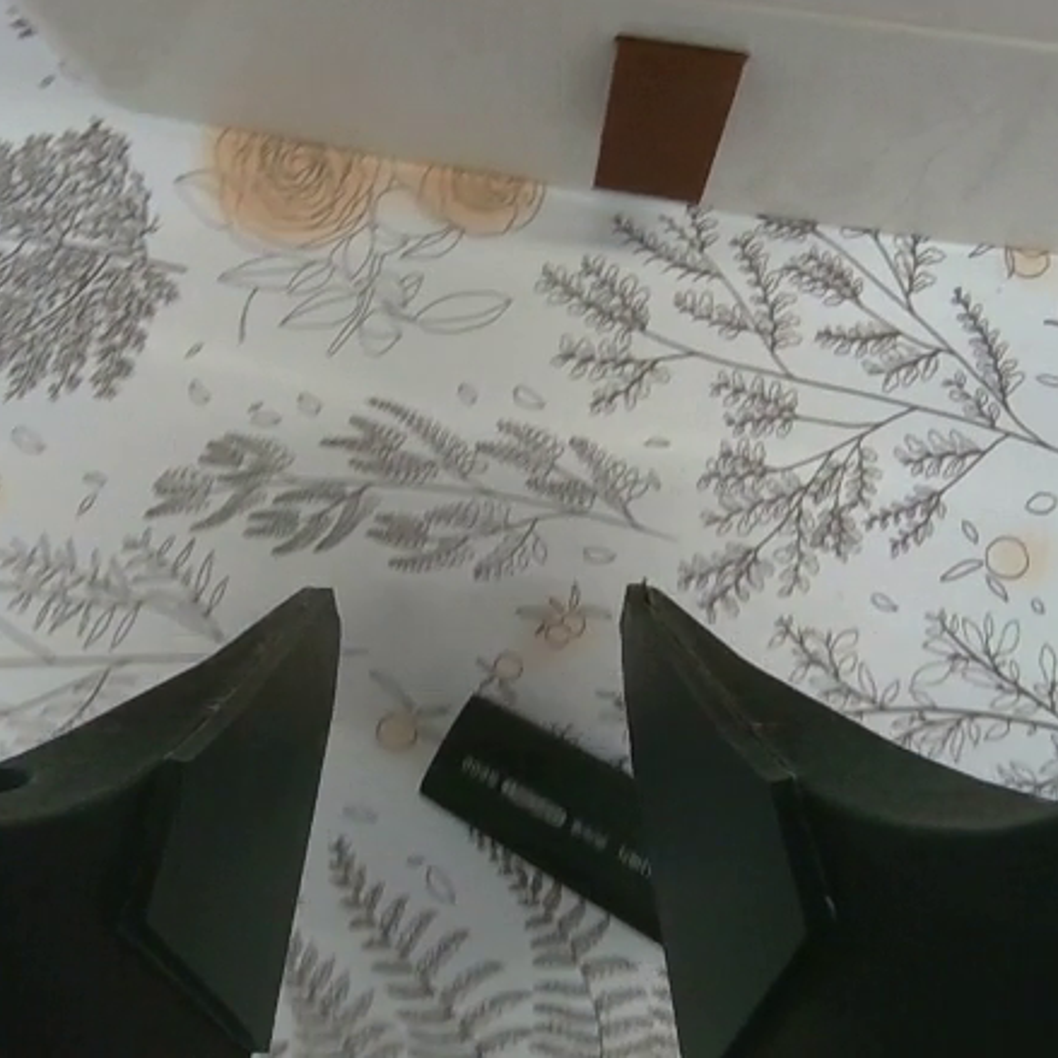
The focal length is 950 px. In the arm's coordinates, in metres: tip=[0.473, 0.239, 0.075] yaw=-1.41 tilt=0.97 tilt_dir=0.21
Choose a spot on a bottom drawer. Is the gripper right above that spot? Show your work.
Bottom drawer: pixel (953, 136)
Spot straight below the gripper: (495, 603)
Gap right in the picture ≈ 0.080 m
Gap up in the picture ≈ 0.080 m
Picture right, in the arm's axes = (cos(yaw), sin(yaw)) = (cos(-1.41), sin(-1.41)) = (0.160, -0.987)
Picture up, in the arm's axes = (-sin(yaw), cos(yaw)) = (0.987, 0.160)
Move = gap right · picture right + gap up · picture up = 0.080 · (0.160, -0.987) + 0.080 · (0.987, 0.160) = (0.092, -0.066) m
Goal = tip + move = (0.473, 0.239) + (0.092, -0.066) = (0.565, 0.173) m
Length of the move = √(0.092² + (-0.066)²) = 0.113 m
Lined up (within 0.02 m)? 0.113 ≥ 0.02, so no
